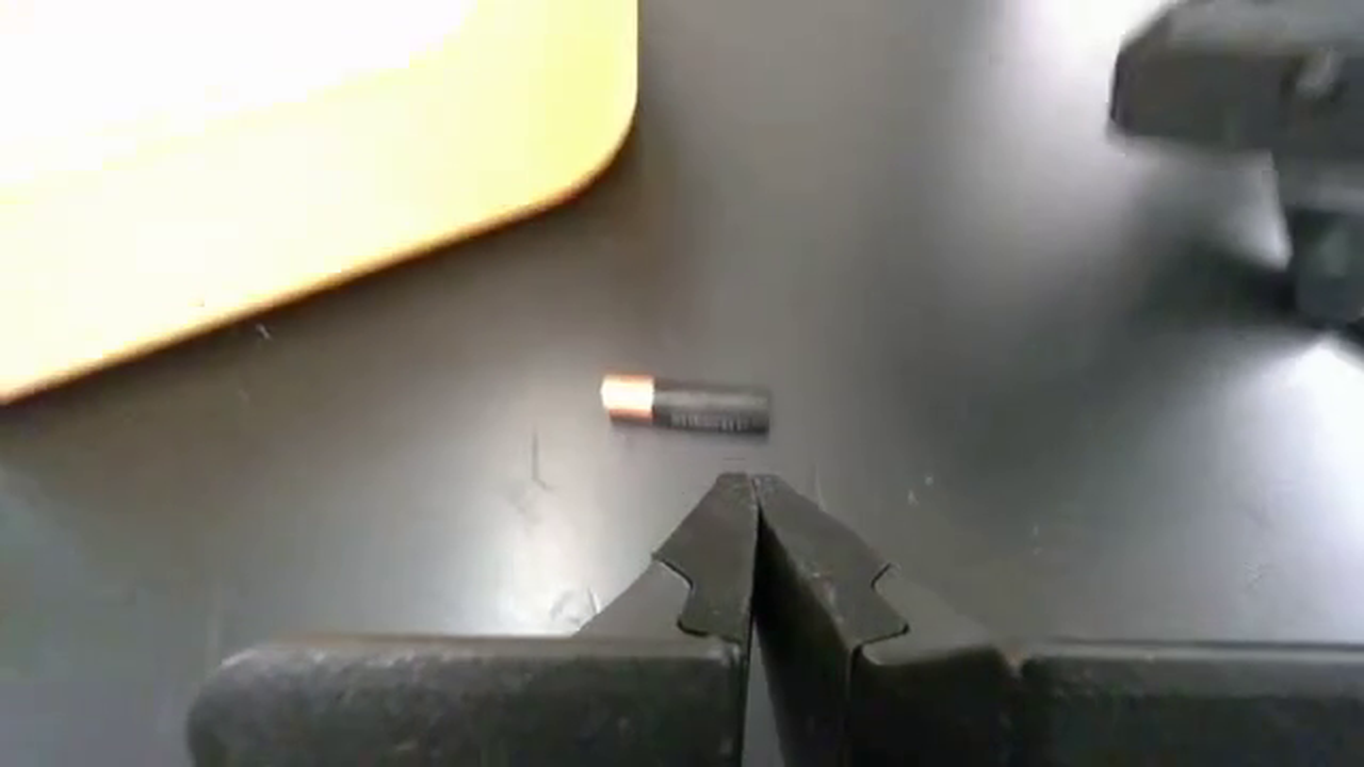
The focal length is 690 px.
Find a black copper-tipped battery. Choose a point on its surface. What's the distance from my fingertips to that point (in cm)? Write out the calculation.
Where the fingertips would meet: at (752, 512), depth ~ 11.0 cm
Black copper-tipped battery: at (642, 397), depth ~ 18.5 cm
Ahead = object depth - fingertip depth = 18.5 - 11.0 = 7.5 cm
Right of the fingertips ~ -2.2 cm
Down from the fingertips ~ -1.7 cm
Total distance = sqrt(ahead**2 + right**2 + down**2) = sqrt(7.5**2 + (-2.2)**2 + (-1.7)**2) = 8.0 cm
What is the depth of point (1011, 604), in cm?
17.1
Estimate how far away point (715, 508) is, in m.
0.090
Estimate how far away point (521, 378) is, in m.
0.201
